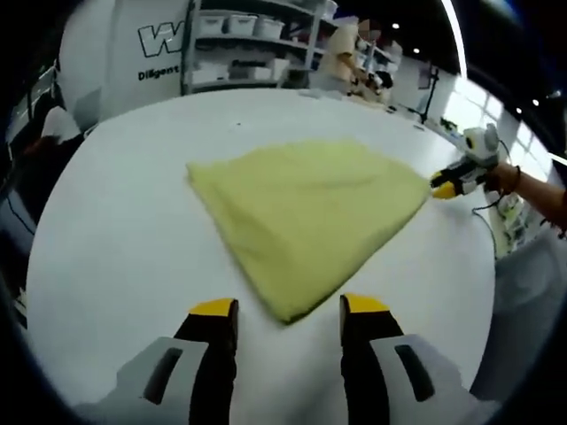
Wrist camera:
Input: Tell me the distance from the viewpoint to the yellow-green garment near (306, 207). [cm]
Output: 20.0 cm.
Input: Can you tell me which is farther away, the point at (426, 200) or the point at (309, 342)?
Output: The point at (426, 200).
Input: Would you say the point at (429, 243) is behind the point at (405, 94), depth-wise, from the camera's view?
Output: No.
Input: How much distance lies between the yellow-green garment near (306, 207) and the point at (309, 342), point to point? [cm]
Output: 13.3 cm.
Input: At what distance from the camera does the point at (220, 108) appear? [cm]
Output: 48.8 cm.
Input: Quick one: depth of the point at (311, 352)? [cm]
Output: 10.2 cm.
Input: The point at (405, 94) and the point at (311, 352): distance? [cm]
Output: 574.8 cm.
